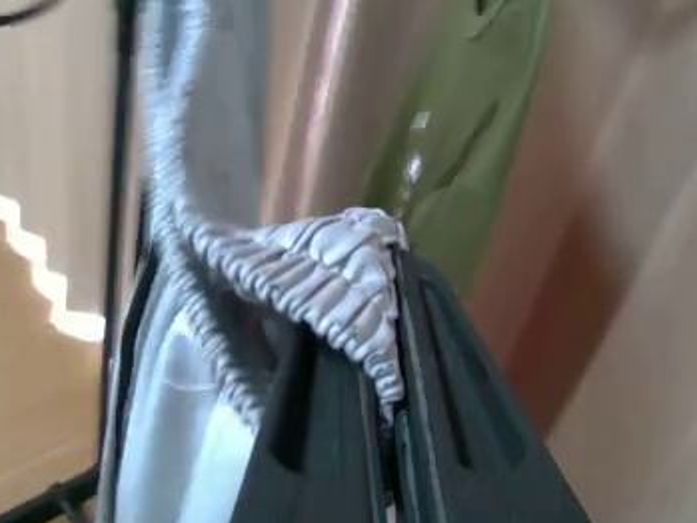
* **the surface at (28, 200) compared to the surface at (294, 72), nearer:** the surface at (294, 72)
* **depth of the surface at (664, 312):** 56.3 cm
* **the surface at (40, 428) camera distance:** 108.2 cm
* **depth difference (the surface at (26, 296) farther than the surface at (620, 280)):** 75.1 cm
